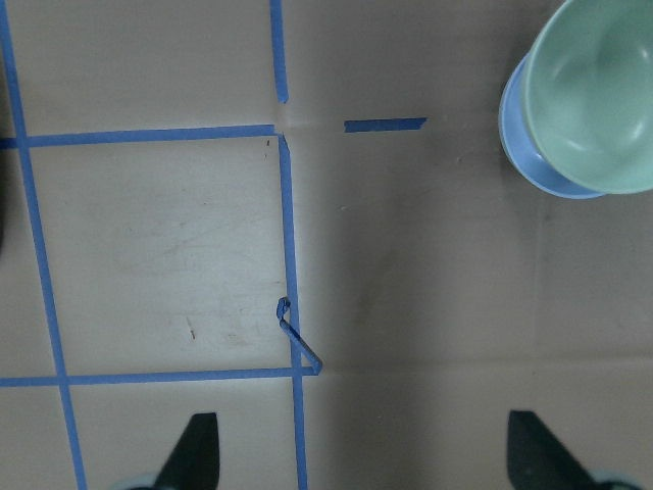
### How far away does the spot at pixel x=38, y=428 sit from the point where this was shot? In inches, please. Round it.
About 19in.

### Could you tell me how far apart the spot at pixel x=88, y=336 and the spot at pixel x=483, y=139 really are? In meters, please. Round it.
About 0.43m.

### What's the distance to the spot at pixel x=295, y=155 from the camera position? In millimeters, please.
About 432mm.

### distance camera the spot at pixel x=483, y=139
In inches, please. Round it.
About 17in.

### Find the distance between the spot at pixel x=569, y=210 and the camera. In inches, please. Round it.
About 17in.

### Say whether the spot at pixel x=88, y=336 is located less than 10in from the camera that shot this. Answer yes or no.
No.

